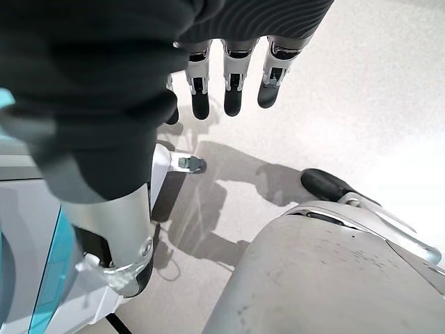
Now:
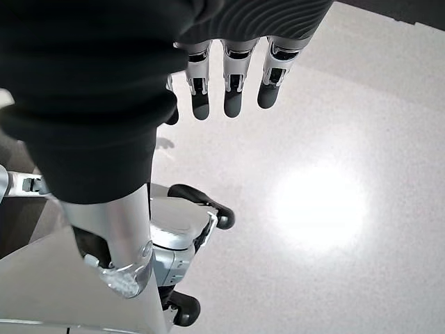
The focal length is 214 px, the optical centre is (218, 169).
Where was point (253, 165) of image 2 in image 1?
[413, 155]
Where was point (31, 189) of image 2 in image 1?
[183, 165]
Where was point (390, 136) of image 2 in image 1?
out of view
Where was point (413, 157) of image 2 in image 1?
out of view
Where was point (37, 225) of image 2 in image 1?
[179, 191]
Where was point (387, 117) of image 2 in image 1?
out of view
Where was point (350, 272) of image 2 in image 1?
out of view
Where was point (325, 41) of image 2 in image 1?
out of view
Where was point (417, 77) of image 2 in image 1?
out of view
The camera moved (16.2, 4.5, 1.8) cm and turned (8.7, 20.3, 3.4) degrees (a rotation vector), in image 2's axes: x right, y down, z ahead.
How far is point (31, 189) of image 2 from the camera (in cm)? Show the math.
Same point in image 1: (183, 165)
Lens distortion: small
With the camera's turn undone = (183, 165) rotated by (-8.7, -20.3, -3.4) degrees = (96, 205)
Disparity in x = 96 - 31 = 65 px
Pixels from centre = 96 - 218 = -122 px
Depth = (focal length * move right - pixels from centre * move ahead) / disparity = (214 * 16.2 - (-122) * 1.8) / 65 = (3466.8 - (-219.6)) / 65 = 3686.4 / 65 = 56.7 cm
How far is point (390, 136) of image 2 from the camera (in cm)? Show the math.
Same point in image 1: out of view, so can't triangulate
Depth by eye ~ 60.0 cm
